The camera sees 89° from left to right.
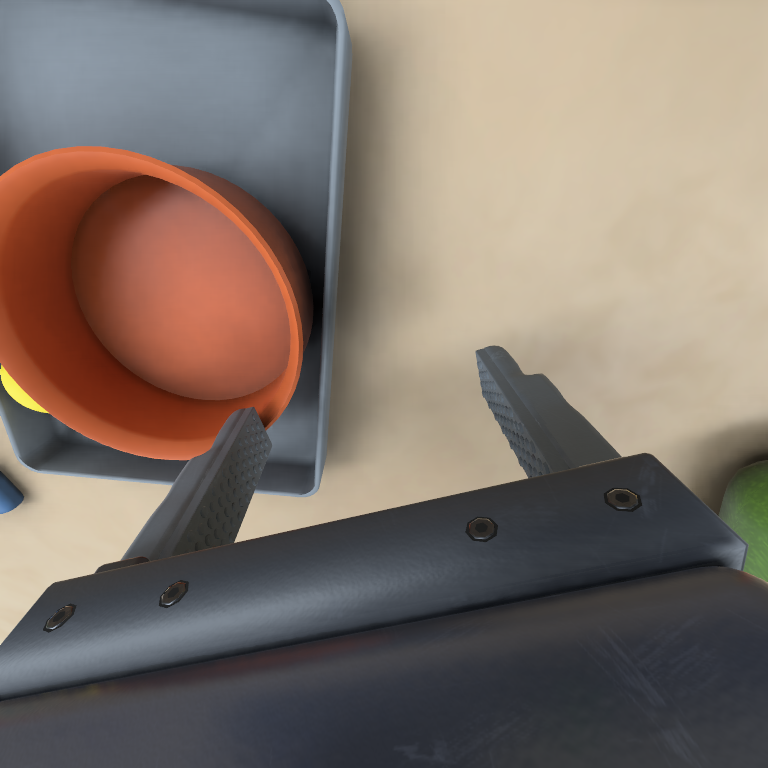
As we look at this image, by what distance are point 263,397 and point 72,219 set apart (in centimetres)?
10.4

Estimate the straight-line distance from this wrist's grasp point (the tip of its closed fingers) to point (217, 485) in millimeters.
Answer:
63

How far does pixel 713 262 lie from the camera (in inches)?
7.01

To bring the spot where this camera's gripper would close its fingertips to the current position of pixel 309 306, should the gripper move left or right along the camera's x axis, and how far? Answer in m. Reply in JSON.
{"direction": "left", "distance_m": 0.027}

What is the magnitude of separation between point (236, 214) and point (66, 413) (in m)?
0.111

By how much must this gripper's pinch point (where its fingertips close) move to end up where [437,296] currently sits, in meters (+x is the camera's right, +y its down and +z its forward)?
(0.032, -0.048, 0.030)

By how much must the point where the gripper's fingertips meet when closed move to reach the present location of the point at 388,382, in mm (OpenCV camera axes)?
(9, -7, 50)

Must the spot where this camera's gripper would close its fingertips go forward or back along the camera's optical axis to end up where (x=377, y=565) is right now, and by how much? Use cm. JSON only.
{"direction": "back", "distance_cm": 9.8}

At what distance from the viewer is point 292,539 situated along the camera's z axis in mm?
67

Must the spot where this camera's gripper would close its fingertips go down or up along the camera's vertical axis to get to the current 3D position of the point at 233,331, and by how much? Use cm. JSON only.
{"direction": "up", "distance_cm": 3.1}

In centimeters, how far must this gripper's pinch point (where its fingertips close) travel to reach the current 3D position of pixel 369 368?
4.9

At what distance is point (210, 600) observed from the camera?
2.37 inches

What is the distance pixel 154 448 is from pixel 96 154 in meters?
0.110

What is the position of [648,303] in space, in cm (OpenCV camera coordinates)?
(12.6, -3.8, 18.7)

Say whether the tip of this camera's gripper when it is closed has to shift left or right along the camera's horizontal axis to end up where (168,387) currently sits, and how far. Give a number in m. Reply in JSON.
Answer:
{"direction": "left", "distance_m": 0.104}

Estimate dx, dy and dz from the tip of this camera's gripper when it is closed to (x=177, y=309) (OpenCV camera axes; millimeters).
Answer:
(-90, -41, 25)

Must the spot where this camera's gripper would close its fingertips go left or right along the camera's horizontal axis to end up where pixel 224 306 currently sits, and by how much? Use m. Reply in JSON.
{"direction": "left", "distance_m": 0.068}

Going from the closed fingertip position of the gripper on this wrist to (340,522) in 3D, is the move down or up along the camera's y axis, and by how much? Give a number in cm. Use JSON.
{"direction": "down", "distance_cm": 1.8}

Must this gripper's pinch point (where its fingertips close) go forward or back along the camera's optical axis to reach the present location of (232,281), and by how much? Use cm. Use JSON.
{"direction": "forward", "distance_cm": 2.0}

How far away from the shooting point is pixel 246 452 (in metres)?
0.138
